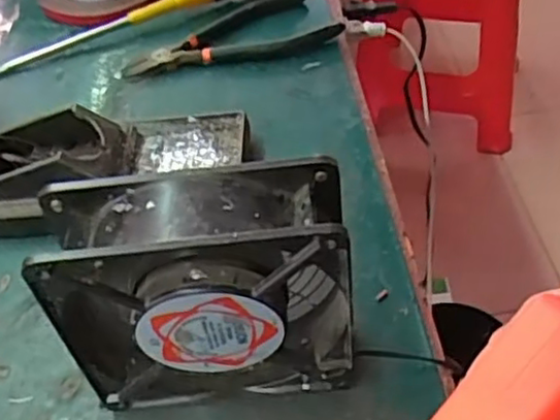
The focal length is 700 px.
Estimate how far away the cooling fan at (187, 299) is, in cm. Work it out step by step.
Opposite edges: (21, 274), (351, 274)
True size ≈ 14.3 cm
Apparent size = 351 - 21 = 330 px
Depth = focal length · true size / apparent size = 700 · 14.3 / 330 = 30.3 cm
